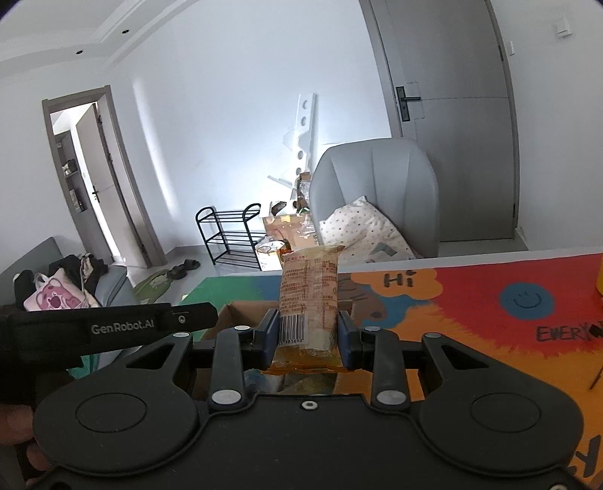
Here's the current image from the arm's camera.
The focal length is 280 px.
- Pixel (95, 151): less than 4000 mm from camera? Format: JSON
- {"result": true}
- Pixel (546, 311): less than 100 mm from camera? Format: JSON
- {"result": false}
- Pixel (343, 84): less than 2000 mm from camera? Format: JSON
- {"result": true}
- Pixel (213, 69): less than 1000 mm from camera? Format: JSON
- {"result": false}
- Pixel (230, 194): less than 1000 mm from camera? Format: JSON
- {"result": false}
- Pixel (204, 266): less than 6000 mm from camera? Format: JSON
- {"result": true}
